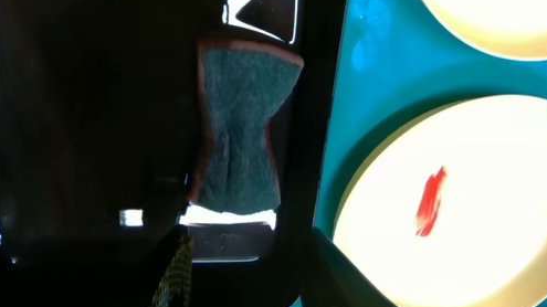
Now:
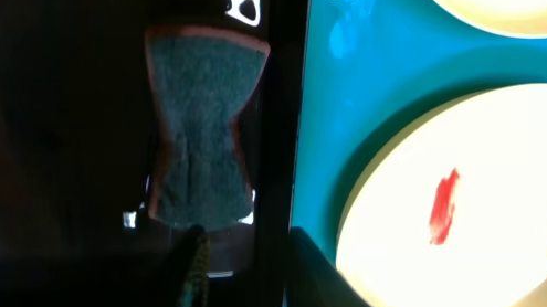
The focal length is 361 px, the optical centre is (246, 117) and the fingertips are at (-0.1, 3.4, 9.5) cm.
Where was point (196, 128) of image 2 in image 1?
[239, 127]
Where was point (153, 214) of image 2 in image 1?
[194, 201]
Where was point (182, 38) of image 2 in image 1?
[232, 50]
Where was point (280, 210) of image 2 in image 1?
[303, 201]
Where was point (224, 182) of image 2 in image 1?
[258, 175]
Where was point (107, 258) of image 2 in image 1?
[148, 239]
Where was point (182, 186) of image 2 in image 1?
[223, 177]
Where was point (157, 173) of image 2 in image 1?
[199, 165]
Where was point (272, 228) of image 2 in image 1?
[294, 219]
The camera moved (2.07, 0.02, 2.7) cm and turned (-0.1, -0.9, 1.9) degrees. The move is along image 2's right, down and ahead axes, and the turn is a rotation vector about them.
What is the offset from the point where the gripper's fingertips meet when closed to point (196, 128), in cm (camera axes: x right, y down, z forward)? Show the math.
In image 1: (239, 127)
Lens distortion: small
Corrected for the turn = (239, 127) rotated by (0.1, 0.9, -1.9) degrees = (245, 127)
Parallax in x = 245 - 196 = 49 px
Pixels from centre = 245 - 246 = -1 px
Depth = (focal length × move right - pixels from centre × move ahead) / parallax = (361 × 2.07 - (-1) × 2.7) / 49 = (747.27 - (-2.7)) / 49 = 749.97 / 49 = 15.3 cm
Right of the camera = (x - centre x) × depth / focal length = (196 - 246) × 15.3 / 361 = -2.1 cm
Down from the camera = (y - centre y) × depth / focal length = (128 - 117) × 15.3 / 361 = 0.5 cm
Offset = (right, down, depth) - fingertips = (-2.1, 0.5, 15.3) - (-0.1, 3.4, 9.5) = (-2.0, -2.9, 5.8) cm
Is that point where the fingertips would close? no
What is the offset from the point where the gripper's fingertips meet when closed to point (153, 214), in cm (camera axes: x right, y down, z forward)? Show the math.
In image 1: (194, 201)
Lens distortion: small
Corrected for the turn = (194, 201) rotated by (0.1, 0.9, -1.9) degrees = (203, 202)
Parallax in x = 203 - 153 = 50 px
Pixels from centre = 203 - 246 = -43 px
Depth = (focal length × move right - pixels from centre × move ahead) / parallax = (361 × 2.07 - (-43) × 2.7) / 50 = (747.27 - (-116.1)) / 50 = 863.37 / 50 = 17.3 cm
Right of the camera = (x - centre x) × depth / focal length = (153 - 246) × 17.3 / 361 = -4.5 cm
Down from the camera = (y - centre y) × depth / focal length = (214 - 117) × 17.3 / 361 = 4.6 cm
Offset = (right, down, depth) - fingertips = (-4.5, 4.6, 17.3) - (-0.1, 3.4, 9.5) = (-4.4, 1.2, 7.8) cm
Is that point where the fingertips would close? no
